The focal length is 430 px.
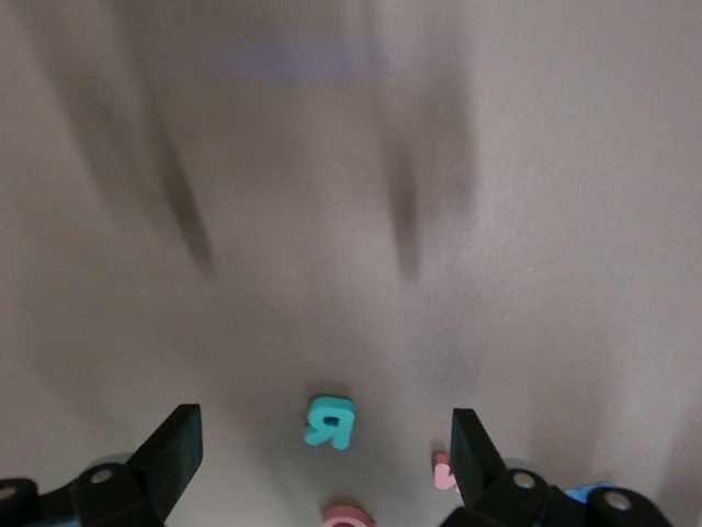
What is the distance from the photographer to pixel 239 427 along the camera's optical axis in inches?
10.24

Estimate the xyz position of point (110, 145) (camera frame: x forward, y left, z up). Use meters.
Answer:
(0.174, 0.101, 0.051)

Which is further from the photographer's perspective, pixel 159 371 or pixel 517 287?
pixel 159 371

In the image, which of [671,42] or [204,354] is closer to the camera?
[671,42]

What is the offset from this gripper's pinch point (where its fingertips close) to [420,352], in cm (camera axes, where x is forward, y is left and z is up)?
(5.5, -4.4, 1.9)

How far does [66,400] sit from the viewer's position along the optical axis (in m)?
0.26

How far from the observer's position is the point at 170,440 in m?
0.13

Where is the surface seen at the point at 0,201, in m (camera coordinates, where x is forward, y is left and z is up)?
(0.191, 0.160, 0.030)

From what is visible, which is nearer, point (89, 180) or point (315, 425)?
point (89, 180)

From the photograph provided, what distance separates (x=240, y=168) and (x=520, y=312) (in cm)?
14.4

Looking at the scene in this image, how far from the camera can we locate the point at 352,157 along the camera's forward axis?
17.1 centimetres

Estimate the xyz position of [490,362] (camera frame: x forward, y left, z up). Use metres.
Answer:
(0.220, -0.071, -0.049)

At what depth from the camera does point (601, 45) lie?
145 mm

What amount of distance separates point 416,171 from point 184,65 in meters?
0.10

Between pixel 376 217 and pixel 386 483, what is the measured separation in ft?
0.62

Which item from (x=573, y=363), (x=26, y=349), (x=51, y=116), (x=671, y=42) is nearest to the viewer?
(x=671, y=42)

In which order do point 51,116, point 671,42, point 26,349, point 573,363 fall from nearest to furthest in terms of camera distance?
point 671,42
point 51,116
point 573,363
point 26,349

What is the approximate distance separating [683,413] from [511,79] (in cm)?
20.5

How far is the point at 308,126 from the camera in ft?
0.54

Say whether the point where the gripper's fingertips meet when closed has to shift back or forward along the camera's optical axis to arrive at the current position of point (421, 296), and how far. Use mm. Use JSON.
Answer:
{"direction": "forward", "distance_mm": 38}

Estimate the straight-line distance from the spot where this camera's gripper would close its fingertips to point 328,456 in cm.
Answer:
11.9

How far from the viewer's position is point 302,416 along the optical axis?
251 millimetres

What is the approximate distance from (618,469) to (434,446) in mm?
112

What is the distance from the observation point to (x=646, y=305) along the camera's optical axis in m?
0.20

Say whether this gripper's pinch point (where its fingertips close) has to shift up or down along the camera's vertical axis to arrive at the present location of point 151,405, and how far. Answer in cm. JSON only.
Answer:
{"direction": "down", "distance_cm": 2.1}

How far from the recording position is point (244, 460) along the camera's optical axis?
0.907 feet
